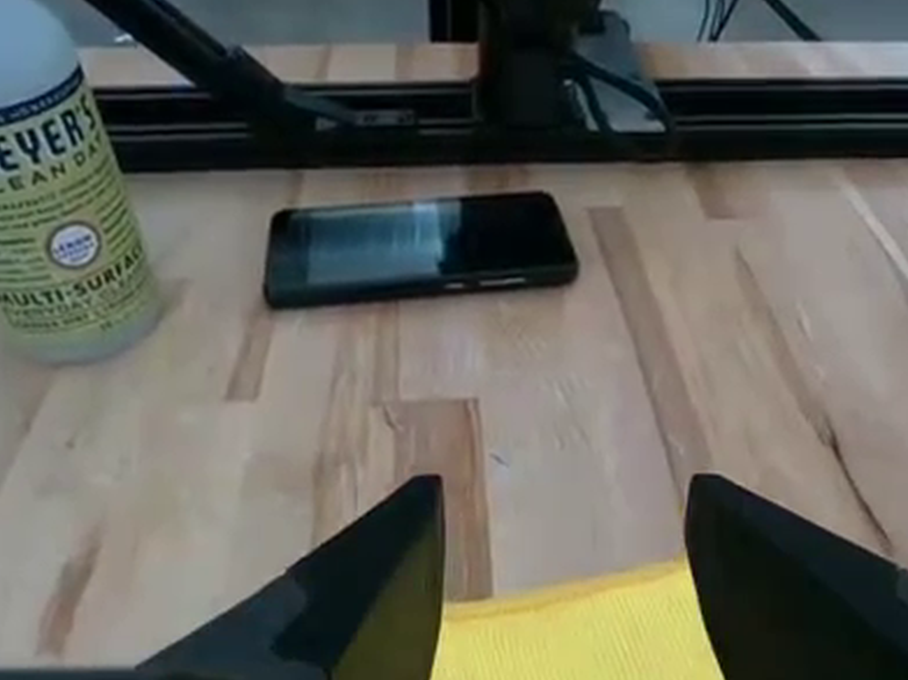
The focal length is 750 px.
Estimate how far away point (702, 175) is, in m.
0.45
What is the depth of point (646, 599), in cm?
24.1
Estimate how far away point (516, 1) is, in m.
0.40
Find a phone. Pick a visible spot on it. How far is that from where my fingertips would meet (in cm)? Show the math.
Where the fingertips would meet: pixel (574, 511), depth ≈ 10.9 cm
Phone: pixel (456, 244), depth ≈ 37.5 cm
Ahead = object depth − fingertip depth = 37.5 − 10.9 = 26.6 cm
Right of the fingertips ≈ -3.3 cm
Down from the fingertips ≈ -8.8 cm
Total distance = √(ahead² + right² + down²) = √(26.6² + (-3.3)² + (-8.8)²) = 28.2 cm
